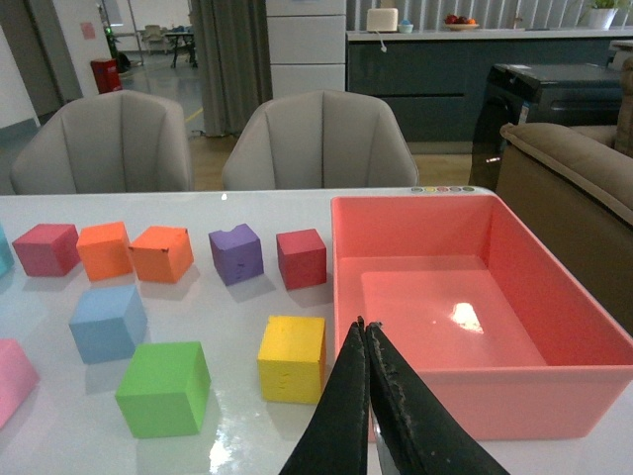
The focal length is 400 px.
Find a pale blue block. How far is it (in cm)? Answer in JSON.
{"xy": [109, 322], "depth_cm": 42.0}
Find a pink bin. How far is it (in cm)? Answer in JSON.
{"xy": [512, 345], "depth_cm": 45.7}
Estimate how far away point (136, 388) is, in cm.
33.8
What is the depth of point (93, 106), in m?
1.07
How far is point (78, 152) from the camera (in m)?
1.07
